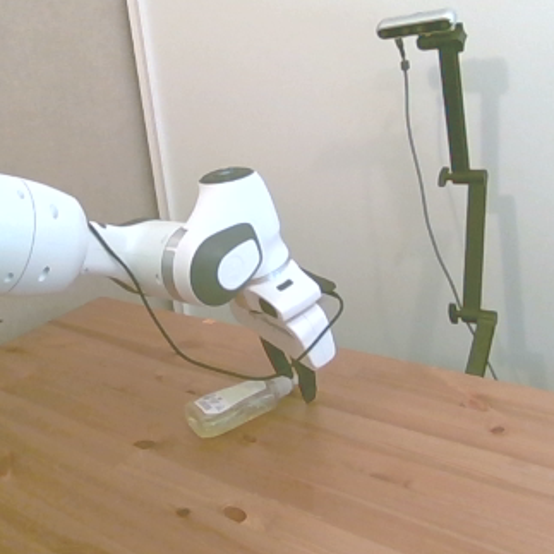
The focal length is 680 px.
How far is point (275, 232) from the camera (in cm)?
82.3
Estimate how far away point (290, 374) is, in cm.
96.5
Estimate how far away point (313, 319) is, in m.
0.814
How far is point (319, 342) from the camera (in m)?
0.816
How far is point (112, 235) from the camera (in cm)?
79.4
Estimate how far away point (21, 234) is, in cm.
56.7
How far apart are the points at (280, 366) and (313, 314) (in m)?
0.166
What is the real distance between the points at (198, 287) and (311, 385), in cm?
26.8
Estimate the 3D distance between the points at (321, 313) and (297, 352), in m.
0.066
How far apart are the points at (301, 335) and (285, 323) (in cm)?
2.3
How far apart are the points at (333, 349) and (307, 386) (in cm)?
10.7
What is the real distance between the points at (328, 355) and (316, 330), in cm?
3.9
